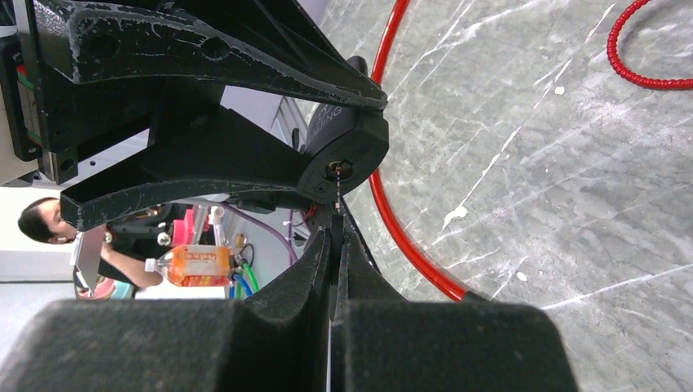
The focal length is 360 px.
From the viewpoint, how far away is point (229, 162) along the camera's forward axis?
0.595 feet

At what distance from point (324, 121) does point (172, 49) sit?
0.08 metres

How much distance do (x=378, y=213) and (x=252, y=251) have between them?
0.47 metres

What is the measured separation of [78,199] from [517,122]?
11.52 inches

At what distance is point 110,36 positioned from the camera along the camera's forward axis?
9.5 centimetres

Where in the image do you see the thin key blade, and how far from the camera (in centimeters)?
(338, 196), 18.9 centimeters

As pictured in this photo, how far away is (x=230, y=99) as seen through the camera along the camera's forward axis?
29.23 inches

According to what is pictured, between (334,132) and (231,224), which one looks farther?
(231,224)

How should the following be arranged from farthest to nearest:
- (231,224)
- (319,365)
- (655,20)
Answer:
(231,224), (655,20), (319,365)

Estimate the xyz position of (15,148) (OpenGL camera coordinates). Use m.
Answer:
(-0.120, 0.016, -0.125)

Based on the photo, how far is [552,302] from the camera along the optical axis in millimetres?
248

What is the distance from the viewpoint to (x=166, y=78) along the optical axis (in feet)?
0.50

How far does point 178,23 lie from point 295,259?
52.8 cm

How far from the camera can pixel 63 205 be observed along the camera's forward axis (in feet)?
0.45

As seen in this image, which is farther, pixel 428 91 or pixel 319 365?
pixel 428 91

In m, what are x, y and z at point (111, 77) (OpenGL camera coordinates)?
(-0.071, 0.034, -0.104)

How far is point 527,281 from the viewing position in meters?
0.27

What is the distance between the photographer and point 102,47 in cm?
9.6
